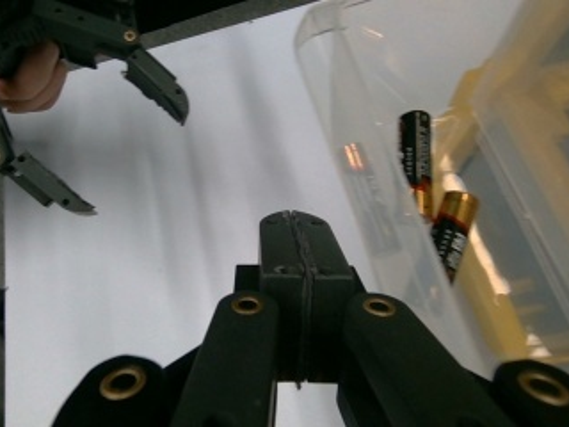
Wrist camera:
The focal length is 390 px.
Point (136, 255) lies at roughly 12 in from the camera.
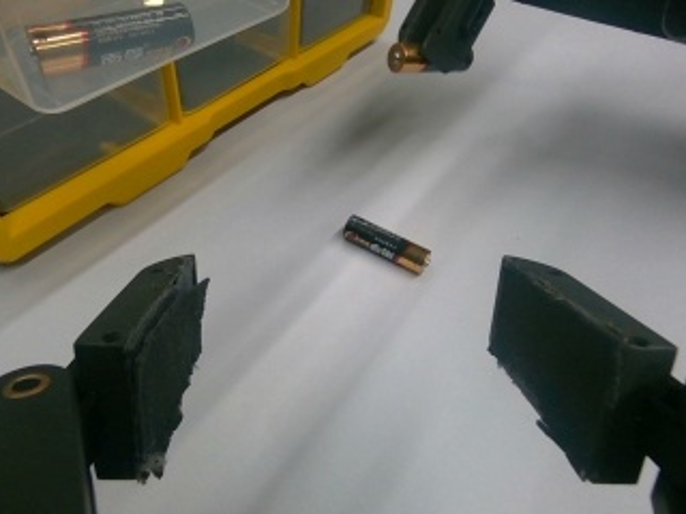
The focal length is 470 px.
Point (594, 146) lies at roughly 15 in from the camera.
